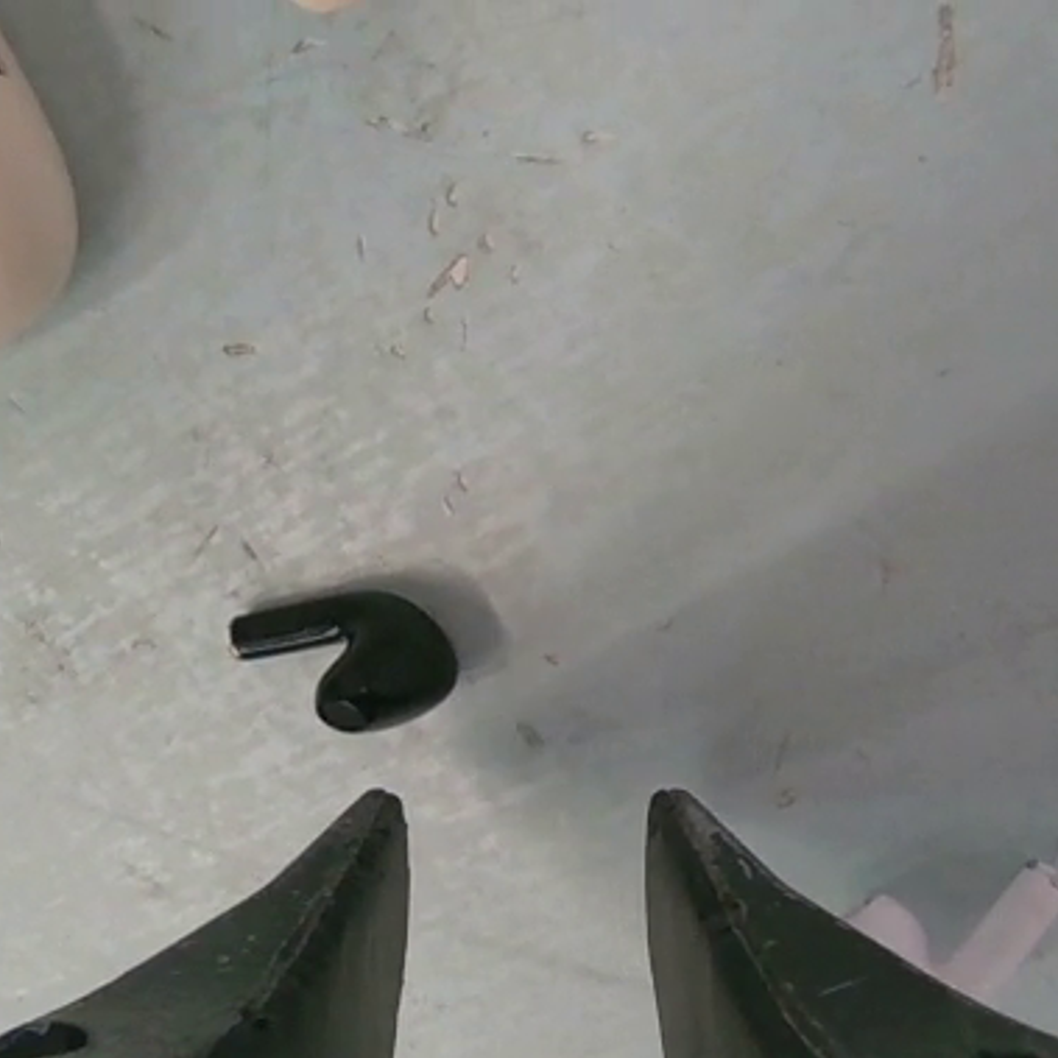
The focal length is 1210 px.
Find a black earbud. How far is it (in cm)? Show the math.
Pixel: (389, 679)
Edge pixels: (332, 594), (361, 728)
Span in pixels = √((361 − 332)² + (728 − 594)²) = 137 px
Actual span ≈ 1.8 cm
Distance from the camera = focal length × actual span / span in pixels = 1210 × 1.8 / 137 = 15.9 cm
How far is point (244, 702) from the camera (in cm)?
16.6
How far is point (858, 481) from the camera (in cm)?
13.3
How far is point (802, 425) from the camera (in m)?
0.13
